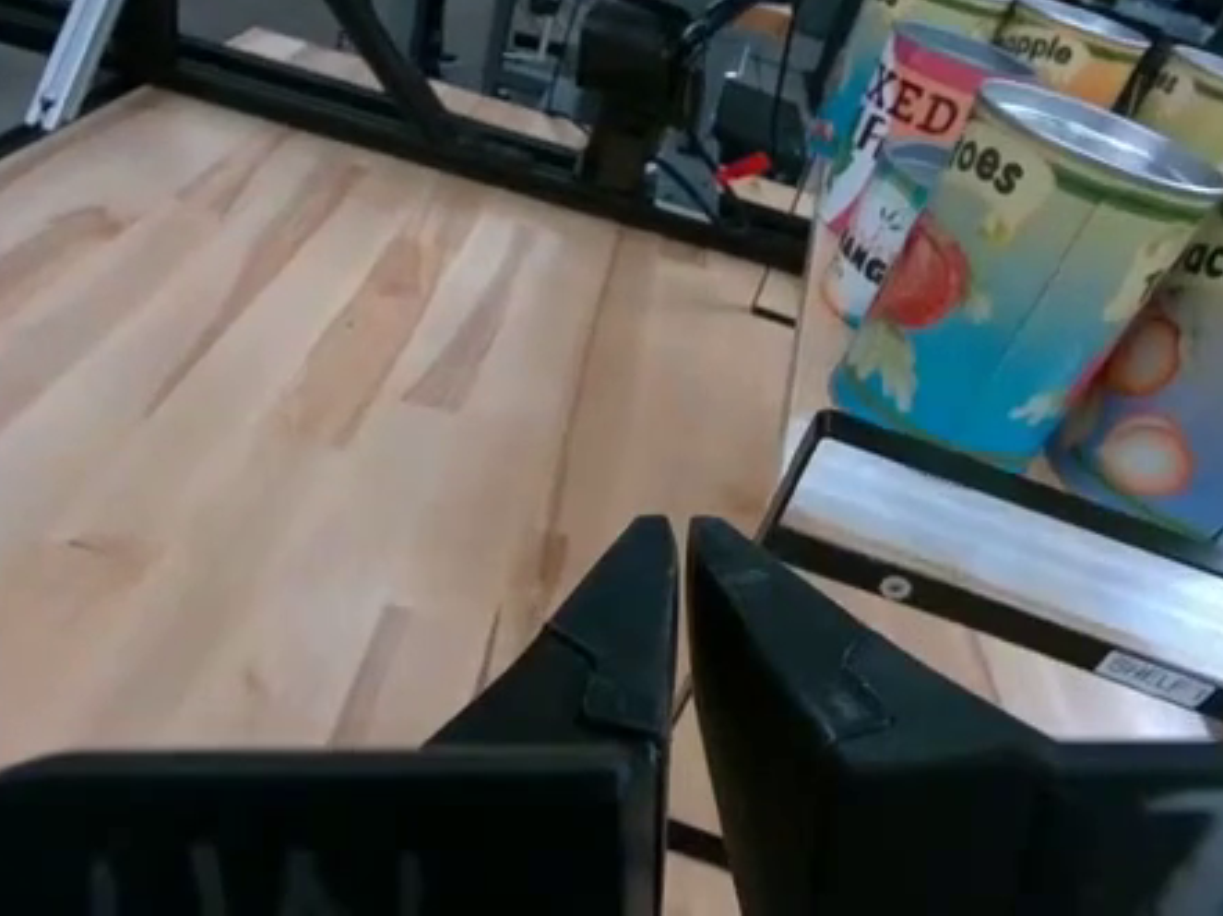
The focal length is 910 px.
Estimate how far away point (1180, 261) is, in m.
0.247
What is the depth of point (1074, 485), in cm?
27.5
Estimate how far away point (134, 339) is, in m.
0.444
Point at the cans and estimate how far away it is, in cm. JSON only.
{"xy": [1061, 280], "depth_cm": 22.2}
